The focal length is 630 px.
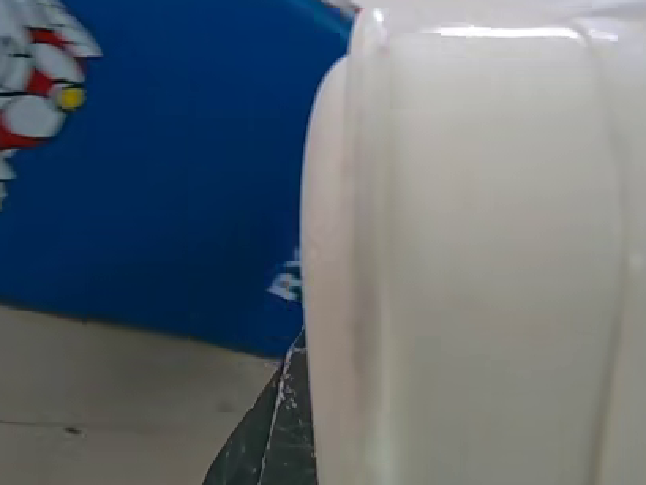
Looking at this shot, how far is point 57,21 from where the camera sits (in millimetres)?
241

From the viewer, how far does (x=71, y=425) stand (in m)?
0.29

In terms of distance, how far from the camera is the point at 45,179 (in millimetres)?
278

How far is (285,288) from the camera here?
1.208 feet

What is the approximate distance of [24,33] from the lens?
240 mm

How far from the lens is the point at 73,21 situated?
243 millimetres
